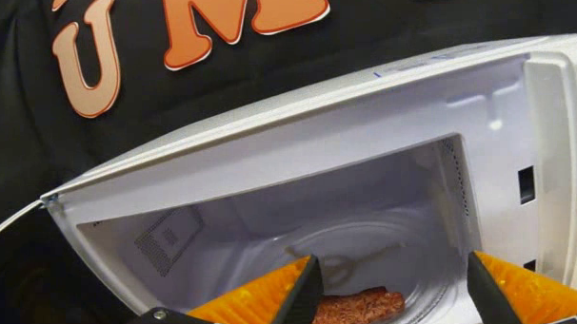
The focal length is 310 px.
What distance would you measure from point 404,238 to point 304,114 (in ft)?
0.729

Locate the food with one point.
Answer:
(354, 314)

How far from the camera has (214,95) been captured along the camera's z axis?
1.803 feet

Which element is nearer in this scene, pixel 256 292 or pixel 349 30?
pixel 256 292

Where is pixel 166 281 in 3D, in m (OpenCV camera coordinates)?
(-0.130, 0.132, 0.264)

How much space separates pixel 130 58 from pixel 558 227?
2.338 ft

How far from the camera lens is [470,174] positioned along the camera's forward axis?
11.4 centimetres

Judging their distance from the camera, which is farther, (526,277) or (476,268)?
(476,268)

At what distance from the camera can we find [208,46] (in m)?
0.518

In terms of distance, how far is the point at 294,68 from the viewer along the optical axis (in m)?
0.505

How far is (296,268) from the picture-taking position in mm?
143

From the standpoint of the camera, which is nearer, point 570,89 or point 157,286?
point 570,89

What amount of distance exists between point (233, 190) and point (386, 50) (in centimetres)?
44.3

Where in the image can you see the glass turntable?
(386, 260)

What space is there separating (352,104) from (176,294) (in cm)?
27.5

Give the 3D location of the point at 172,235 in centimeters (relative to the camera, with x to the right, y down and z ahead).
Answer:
(-13.6, 9.4, 32.2)

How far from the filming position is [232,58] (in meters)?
0.519

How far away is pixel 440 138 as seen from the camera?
0.109m

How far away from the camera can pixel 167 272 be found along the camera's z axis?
27.5 cm
